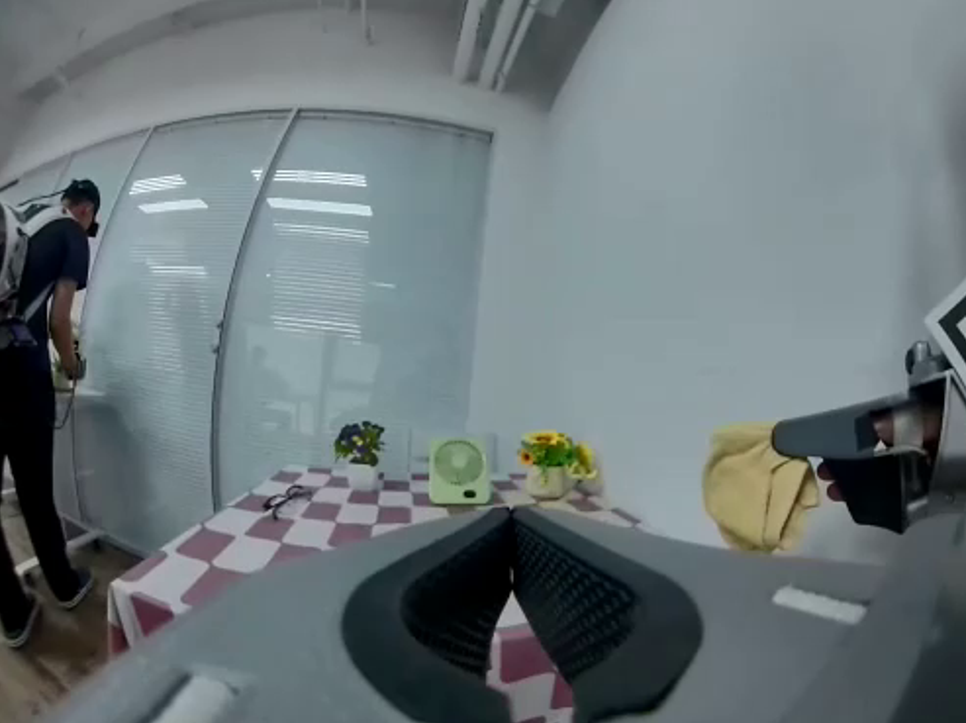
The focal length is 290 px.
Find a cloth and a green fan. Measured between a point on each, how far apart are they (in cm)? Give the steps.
Cloth: at (757, 484), depth ≈ 17.5 cm
Green fan: at (455, 467), depth ≈ 62.8 cm
Difference in the image plane ≈ 33.1 cm
Depth difference = 62.8 - 17.5 = 45.3 cm
Straight-line distance = sqrt(difference in the image plane^2 + depth difference^2) = sqrt(33.1^2 + 45.3^2) = 56.1 cm
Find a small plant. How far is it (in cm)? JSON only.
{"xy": [359, 451], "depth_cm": 58.1}
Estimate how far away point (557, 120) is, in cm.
127.3
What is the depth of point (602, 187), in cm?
83.6
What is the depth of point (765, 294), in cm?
35.4
